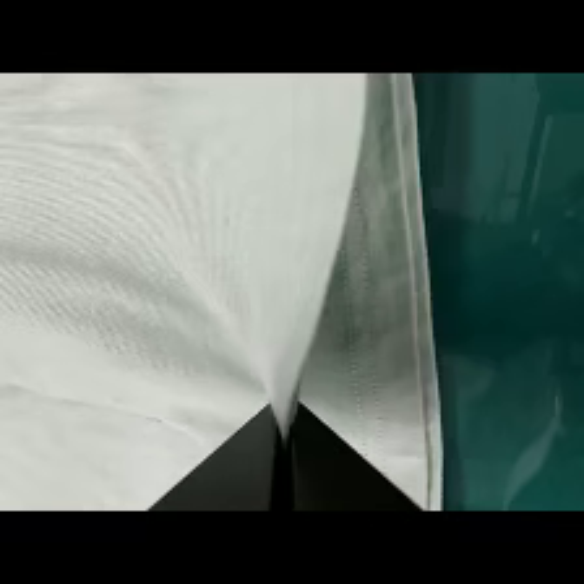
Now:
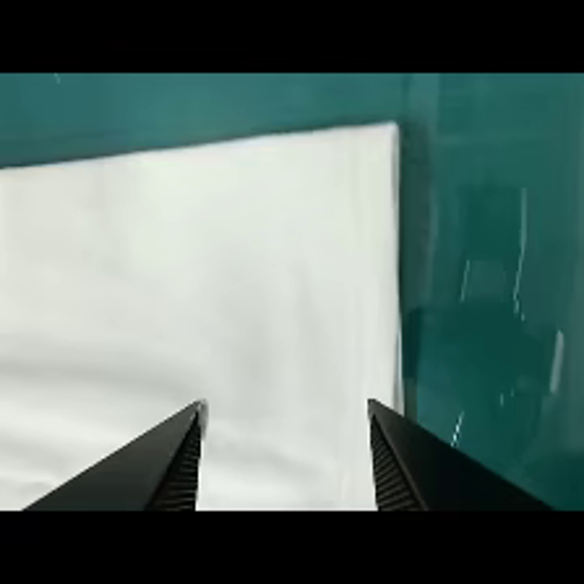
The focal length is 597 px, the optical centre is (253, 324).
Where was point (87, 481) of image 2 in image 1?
on the gripper
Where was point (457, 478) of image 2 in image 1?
on the gripper
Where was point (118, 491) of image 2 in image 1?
on the gripper
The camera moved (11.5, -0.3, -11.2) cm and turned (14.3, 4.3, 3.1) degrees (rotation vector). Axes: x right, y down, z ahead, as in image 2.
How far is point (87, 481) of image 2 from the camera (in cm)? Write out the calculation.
Same point in image 1: it moves with the camera, so can't triangulate
Depth by eye ≈ 11.7 cm
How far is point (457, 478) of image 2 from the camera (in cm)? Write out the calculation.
Same point in image 1: it moves with the camera, so can't triangulate
Depth by eye ≈ 11.9 cm
